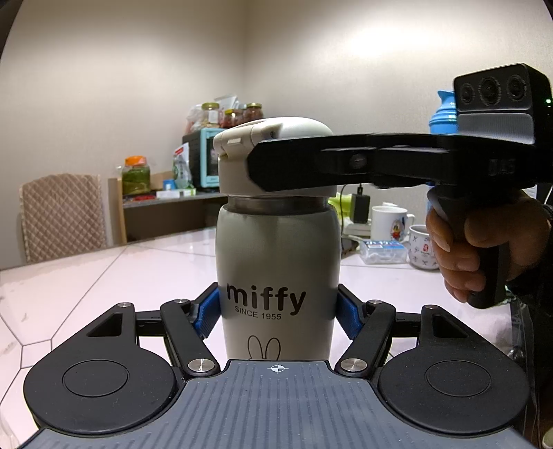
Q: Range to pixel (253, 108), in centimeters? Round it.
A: Maybe 130 centimeters.
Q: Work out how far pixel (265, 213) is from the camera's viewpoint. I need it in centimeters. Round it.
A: 10 centimeters.
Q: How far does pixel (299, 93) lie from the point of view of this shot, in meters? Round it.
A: Maybe 1.25 meters.
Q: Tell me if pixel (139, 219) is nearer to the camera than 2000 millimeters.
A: yes
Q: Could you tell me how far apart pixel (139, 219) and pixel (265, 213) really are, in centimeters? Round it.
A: ~123 centimeters
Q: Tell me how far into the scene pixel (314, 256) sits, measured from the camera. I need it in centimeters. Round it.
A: Estimated at 11 centimeters.
